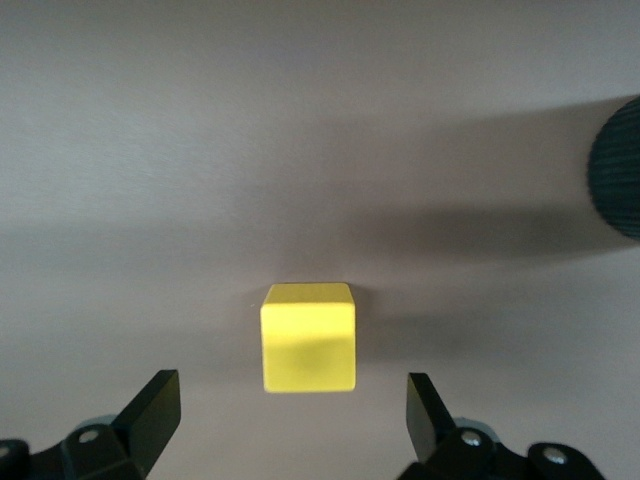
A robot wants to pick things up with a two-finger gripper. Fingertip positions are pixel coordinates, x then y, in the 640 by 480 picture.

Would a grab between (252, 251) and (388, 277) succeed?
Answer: No

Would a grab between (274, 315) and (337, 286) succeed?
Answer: No

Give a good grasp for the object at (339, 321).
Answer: [[250, 329], [368, 327]]

